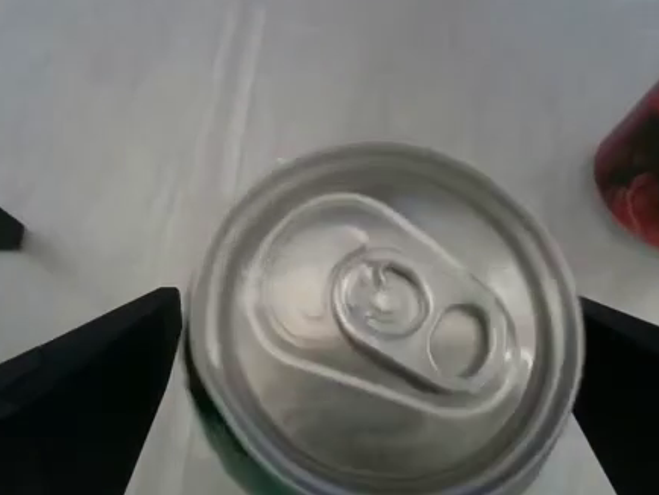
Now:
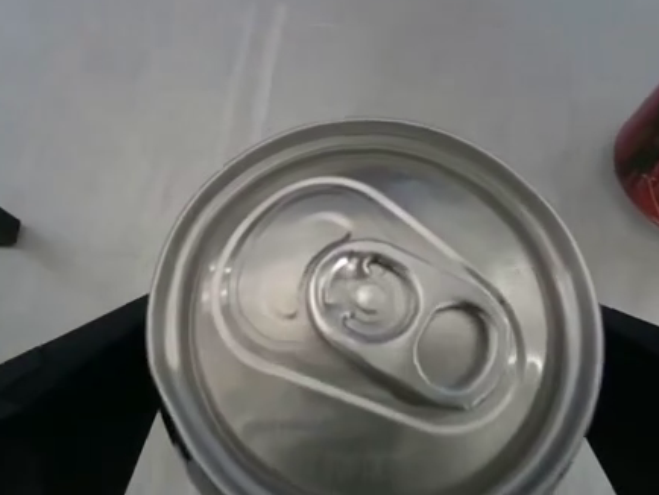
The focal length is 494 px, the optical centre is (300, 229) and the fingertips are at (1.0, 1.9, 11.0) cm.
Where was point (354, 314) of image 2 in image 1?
[374, 315]
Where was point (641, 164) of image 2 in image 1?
[620, 179]
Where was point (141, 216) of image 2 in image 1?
[142, 222]
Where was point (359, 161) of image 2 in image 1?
[371, 179]
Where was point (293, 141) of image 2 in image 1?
[313, 161]
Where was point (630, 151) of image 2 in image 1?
[610, 166]
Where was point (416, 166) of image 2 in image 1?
[422, 184]
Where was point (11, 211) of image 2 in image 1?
[15, 215]
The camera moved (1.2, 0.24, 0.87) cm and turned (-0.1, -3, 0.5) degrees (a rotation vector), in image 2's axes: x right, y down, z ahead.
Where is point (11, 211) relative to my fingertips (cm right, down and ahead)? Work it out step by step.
Match in image 1: (15, 215)
Lens distortion: small
Corrected for the turn = (15, 215) rotated by (0.1, 3, -0.5) degrees = (48, 217)
Disparity in x = 48 - 11 = 37 px
Pixels from centre = 48 - 300 = -252 px
Depth = (focal length · move right - pixels from centre · move ahead) / disparity = (494 · 1.2 - (-252) · 0.87) / 37 = (592.8 - (-219.24)) / 37 = 812.04 / 37 = 21.9 cm
Right of the camera ≈ -13.0 cm
Down from the camera ≈ -0.8 cm
Offset = (right, down, depth) - fingertips = (-13.0, -0.8, 21.9) - (1.0, 1.9, 11.0) = (-14.0, -2.7, 10.9) cm
Would the fingertips close on that exact spot? no
